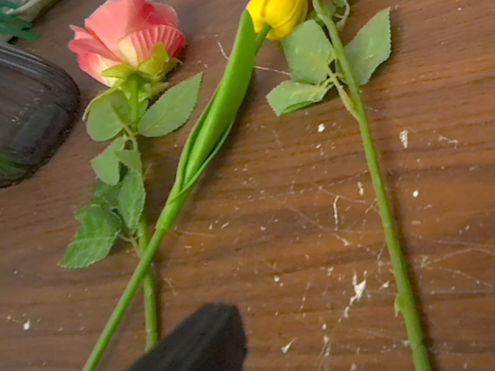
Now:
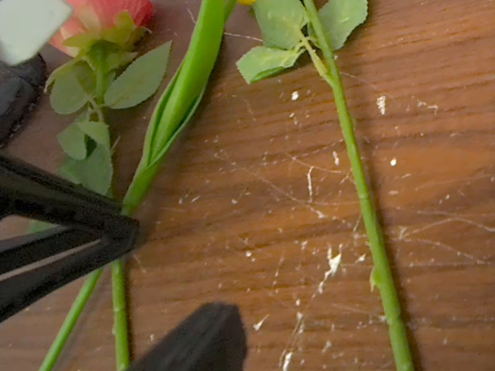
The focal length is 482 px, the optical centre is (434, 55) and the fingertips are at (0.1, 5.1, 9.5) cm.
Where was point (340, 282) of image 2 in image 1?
[365, 307]
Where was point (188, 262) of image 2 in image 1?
[218, 286]
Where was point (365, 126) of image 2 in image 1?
[389, 158]
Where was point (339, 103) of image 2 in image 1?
[364, 136]
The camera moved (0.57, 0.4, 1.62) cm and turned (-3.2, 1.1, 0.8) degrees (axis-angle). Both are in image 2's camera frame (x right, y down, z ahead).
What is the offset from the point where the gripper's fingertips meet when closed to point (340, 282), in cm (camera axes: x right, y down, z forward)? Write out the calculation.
Match in image 1: (365, 307)
Lens distortion: small
With the camera's turn undone = (365, 307) rotated by (3.2, -1.1, -0.8) degrees = (361, 275)
Shift in x = 361 - 340 = 21 px
Pixels from centre = 361 - 434 = -73 px
Depth = (focal length * move right - pixels from centre * move ahead) / shift = (482 * 0.57 - (-73) * 1.62) / 21 = (274.74 - (-118.26)) / 21 = 393 / 21 = 18.7 cm
Right of the camera: about -3.6 cm
Down from the camera: about 8.2 cm
From the fingertips = (right, down, depth) - fingertips = (-3.6, 8.2, 18.7) - (0.1, 5.1, 9.5) = (-3.7, 3.1, 9.2) cm
Is that point where the fingertips would close? no
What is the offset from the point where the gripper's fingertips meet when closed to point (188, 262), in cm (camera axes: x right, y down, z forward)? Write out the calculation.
Match in image 1: (218, 286)
Lens distortion: small
With the camera's turn undone = (218, 286) rotated by (3.2, -1.1, -0.8) degrees = (215, 259)
Shift in x = 215 - 188 = 27 px
Pixels from centre = 215 - 434 = -219 px
Depth = (focal length * move right - pixels from centre * move ahead) / shift = (482 * 0.57 - (-219) * 1.62) / 27 = (274.74 - (-354.78)) / 27 = 629.52 / 27 = 23.3 cm
Right of the camera: about -12.0 cm
Down from the camera: about 9.4 cm
From the fingertips = (right, down, depth) - fingertips = (-12.0, 9.4, 23.3) - (0.1, 5.1, 9.5) = (-12.1, 4.3, 13.8) cm
Is that point where the fingertips would close? no
